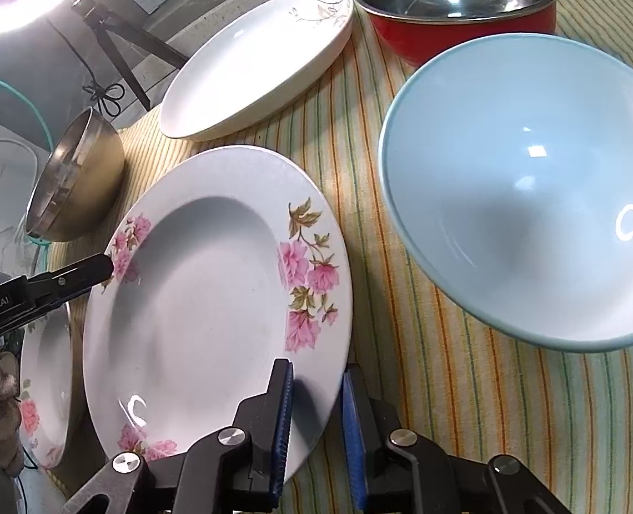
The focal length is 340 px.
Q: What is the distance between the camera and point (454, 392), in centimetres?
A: 11.7 cm
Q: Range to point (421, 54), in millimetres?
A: 140 mm
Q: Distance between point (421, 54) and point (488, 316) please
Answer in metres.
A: 0.133 m
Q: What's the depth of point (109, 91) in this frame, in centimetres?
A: 38.3 cm
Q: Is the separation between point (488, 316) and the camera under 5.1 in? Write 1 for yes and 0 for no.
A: 1
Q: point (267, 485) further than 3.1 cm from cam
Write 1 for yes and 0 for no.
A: 1
